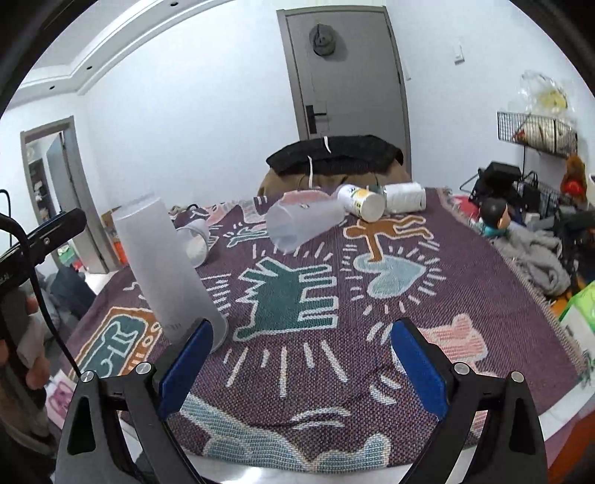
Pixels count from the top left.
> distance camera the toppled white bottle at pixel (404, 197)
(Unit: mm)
approx. 449 mm
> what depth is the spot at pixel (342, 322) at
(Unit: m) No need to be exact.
approx. 0.25 m
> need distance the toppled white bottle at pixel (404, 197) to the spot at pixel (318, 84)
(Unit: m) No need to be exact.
approx. 1.46 m
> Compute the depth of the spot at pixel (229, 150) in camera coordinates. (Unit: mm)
approx. 1673 mm
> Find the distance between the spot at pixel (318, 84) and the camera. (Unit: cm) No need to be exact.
approx. 135 cm
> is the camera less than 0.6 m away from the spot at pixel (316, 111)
no
